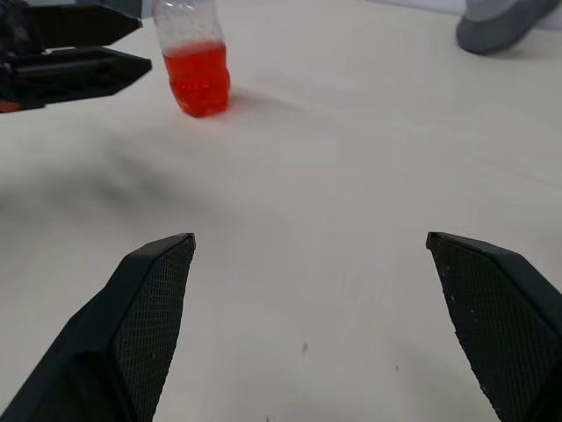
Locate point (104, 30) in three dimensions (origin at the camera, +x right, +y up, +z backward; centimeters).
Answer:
(-13.9, 14.5, -28.1)

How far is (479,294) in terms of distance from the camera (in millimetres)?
77

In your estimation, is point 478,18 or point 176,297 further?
point 478,18

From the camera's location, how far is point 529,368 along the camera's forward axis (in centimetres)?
6.1

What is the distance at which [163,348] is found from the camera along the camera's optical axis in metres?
0.076

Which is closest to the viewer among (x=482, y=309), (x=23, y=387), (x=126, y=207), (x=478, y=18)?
(x=23, y=387)

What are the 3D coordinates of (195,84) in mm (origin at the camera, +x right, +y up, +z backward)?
(-81, 125, -351)

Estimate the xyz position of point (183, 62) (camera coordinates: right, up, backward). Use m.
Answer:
(-0.089, 0.140, -0.334)

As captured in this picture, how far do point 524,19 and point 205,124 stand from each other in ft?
1.296

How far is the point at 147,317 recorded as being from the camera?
6.8 centimetres

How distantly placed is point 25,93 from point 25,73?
1.2 centimetres

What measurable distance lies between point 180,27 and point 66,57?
0.155 metres

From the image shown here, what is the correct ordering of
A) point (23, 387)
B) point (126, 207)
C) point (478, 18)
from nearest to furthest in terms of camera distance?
point (23, 387)
point (126, 207)
point (478, 18)

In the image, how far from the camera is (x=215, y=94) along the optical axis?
36.5cm

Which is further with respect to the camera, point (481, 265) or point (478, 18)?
point (478, 18)

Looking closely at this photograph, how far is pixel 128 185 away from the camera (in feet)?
0.999

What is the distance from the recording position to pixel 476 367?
77 millimetres

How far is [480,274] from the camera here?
0.077 m

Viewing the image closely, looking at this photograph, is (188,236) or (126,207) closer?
(188,236)

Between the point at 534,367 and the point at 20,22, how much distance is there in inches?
10.58

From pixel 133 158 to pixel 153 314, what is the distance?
0.299m

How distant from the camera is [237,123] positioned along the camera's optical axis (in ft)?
1.250
